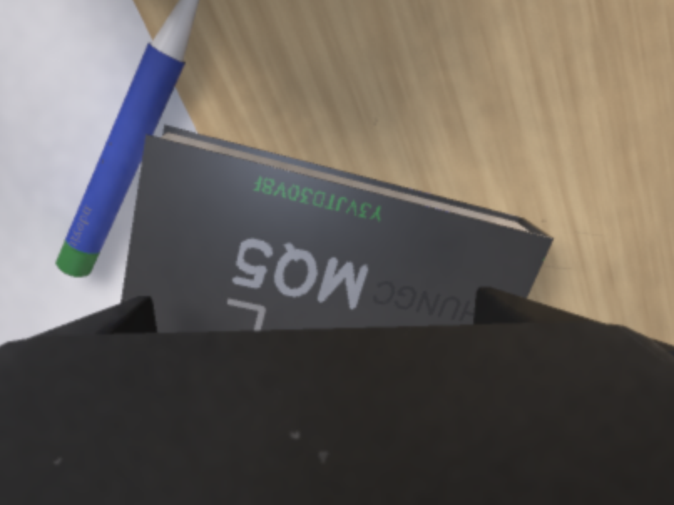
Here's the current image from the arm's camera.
Need the closer of the marker at column 131, row 136 and point column 547, row 301 to the camera. -> The marker at column 131, row 136 and point column 547, row 301 differ in depth, and the closer of them is the marker at column 131, row 136.
From this vantage point, how far off is point column 582, row 106? -> In camera coordinates, point column 582, row 106 has a depth of 166 millimeters.
How far from the marker at column 131, row 136 is point column 547, row 301? -> The Euclidean distance from point column 547, row 301 to the marker at column 131, row 136 measures 154 millimeters.
